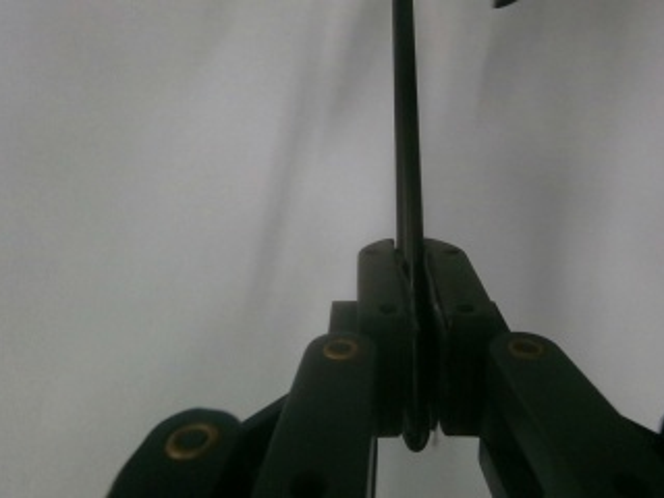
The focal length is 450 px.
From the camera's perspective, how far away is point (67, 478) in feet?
0.420

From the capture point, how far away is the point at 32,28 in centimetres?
16.6

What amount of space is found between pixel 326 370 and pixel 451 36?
16.1 cm

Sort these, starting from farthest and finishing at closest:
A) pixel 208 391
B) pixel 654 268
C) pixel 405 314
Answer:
pixel 654 268 → pixel 208 391 → pixel 405 314

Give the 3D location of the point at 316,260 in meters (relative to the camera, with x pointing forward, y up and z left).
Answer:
(0.150, -0.004, 0.005)

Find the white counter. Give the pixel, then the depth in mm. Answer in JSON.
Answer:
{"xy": [133, 187], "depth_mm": 153}

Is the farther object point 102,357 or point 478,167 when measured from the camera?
point 478,167

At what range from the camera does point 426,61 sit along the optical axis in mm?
175

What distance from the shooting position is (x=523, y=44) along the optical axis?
7.15 inches

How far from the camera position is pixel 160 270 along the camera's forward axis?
5.73 inches

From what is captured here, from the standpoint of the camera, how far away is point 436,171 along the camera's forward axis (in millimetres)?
162

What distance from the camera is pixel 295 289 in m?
0.147

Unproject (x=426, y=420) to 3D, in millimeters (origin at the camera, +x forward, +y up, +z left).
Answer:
(90, -35, -19)

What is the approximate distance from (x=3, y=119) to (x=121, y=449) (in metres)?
0.113

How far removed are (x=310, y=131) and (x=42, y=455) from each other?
127 millimetres

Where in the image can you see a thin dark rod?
(405,156)

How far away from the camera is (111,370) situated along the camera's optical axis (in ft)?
0.448

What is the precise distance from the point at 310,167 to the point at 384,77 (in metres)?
0.048

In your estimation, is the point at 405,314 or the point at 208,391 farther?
the point at 208,391
